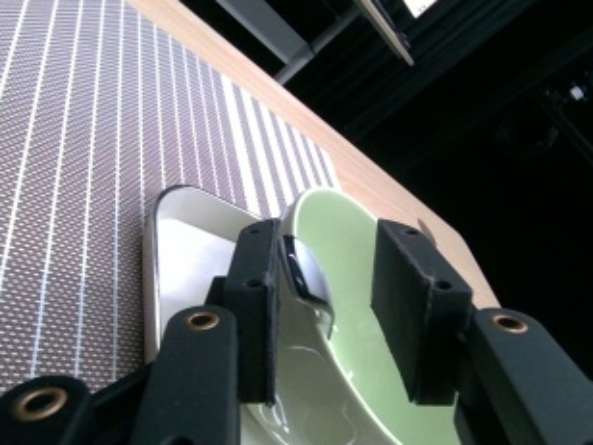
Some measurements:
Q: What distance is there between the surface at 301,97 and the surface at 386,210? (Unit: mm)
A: About 2301 mm, straight-line.
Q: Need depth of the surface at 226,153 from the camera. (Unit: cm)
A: Roughly 28.3 cm.
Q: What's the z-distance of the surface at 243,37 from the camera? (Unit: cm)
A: I'd estimate 236.0 cm.
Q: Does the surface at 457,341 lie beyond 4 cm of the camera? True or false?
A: true
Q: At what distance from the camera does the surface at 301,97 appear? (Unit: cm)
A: It's roughly 267.2 cm from the lens.
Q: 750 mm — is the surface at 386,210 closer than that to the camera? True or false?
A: true
